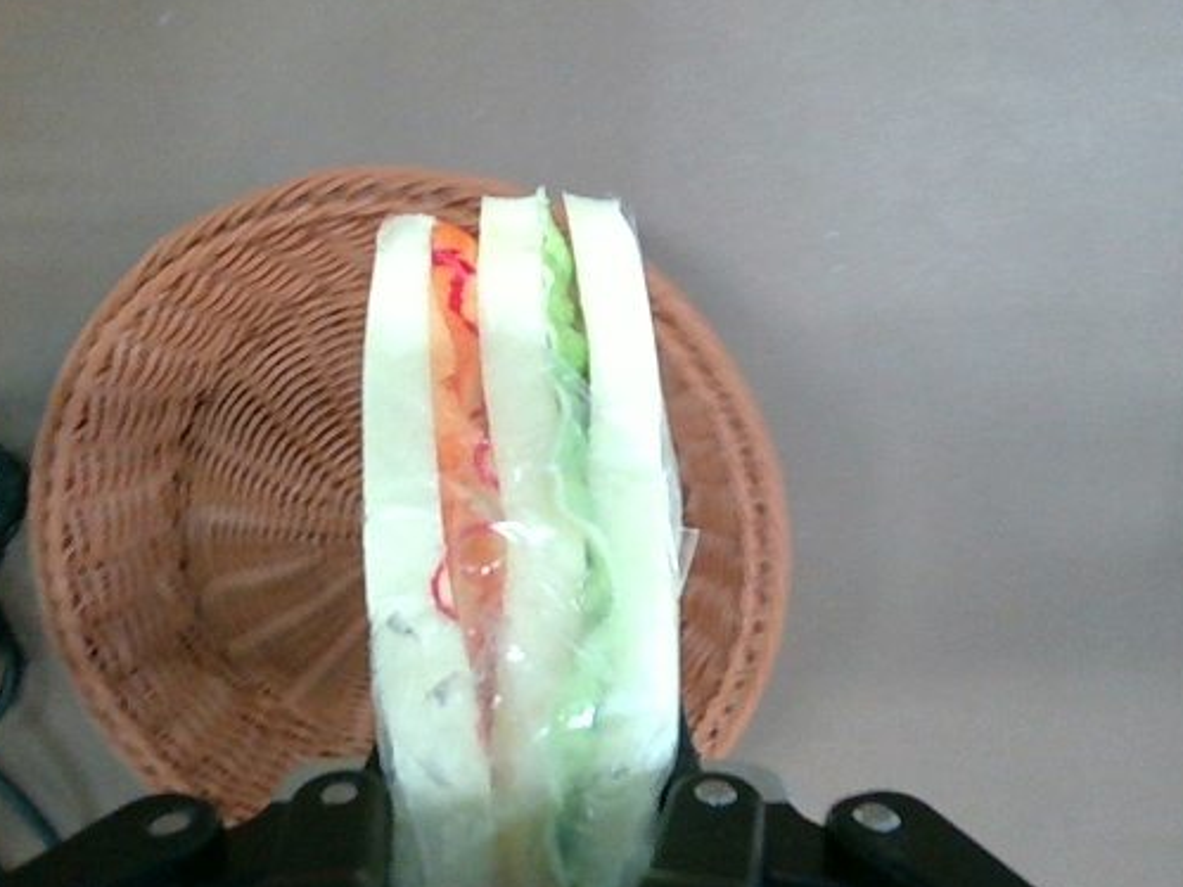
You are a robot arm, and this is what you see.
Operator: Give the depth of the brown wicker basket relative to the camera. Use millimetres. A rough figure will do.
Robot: 394 mm
